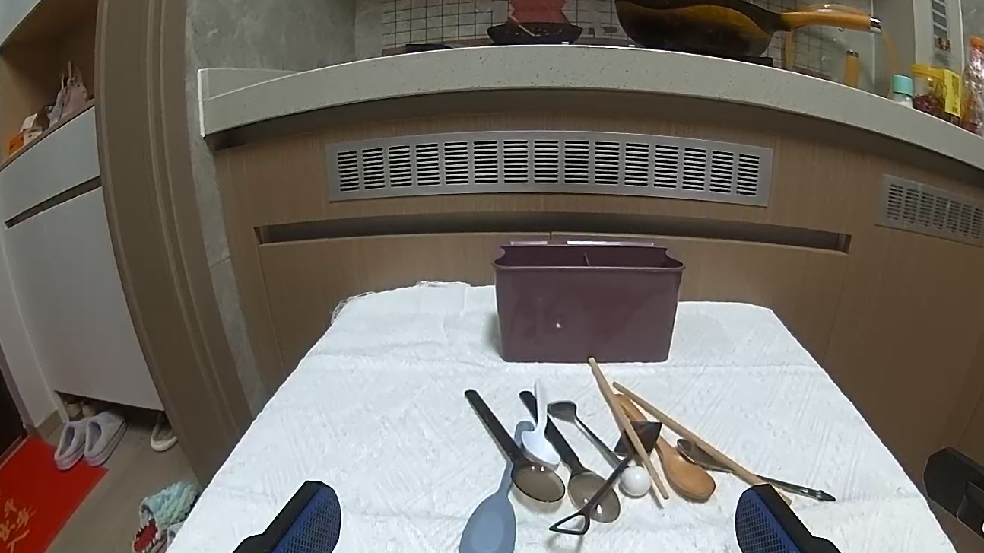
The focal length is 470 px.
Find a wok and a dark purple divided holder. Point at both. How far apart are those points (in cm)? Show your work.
Wok: pixel (693, 21), depth ≈ 60.1 cm
Dark purple divided holder: pixel (570, 303), depth ≈ 45.2 cm
Gap across the image ≈ 53.7 cm
Depth gap = 60.1 − 45.2 = 14.9 cm
Straight-line distance = √(gap across the image² + depth gap²) = √(53.7² + 14.9²) = 55.7 cm
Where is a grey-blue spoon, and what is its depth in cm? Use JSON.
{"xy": [486, 547], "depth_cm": 26.6}
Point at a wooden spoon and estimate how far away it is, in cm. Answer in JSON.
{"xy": [693, 481], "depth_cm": 31.9}
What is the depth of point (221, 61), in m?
0.500
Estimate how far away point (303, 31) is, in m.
0.703
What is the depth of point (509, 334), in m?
0.471
